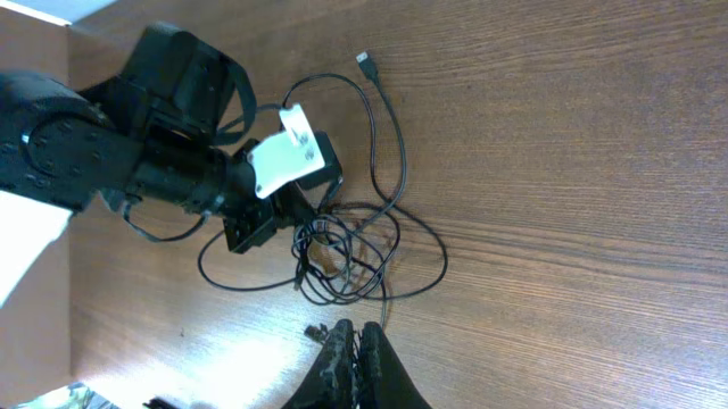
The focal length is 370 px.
Checking: how far is the surface at (42, 341) from the surface at (23, 81) (cm)? Answer in JSON.
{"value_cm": 86.1}
Determine whether the surface at (601, 228) is positioned farther from the camera than the surface at (23, 81). Answer in JSON.
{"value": true}
camera to the surface at (396, 164) distance pls
Report lengths in cm. Answer in JSON.
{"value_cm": 39.3}
How far back from the lens is the surface at (568, 191) (cm)? Answer in JSON.
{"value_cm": 30.8}
Where along the depth axis is the surface at (42, 341), counting from the camera (cm)? Answer in JSON.
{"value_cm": 80.9}
I'm trying to figure out if the surface at (562, 85) or the surface at (145, 131) is closer to the camera. Which? Answer in JSON.
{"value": "surface at (145, 131)"}
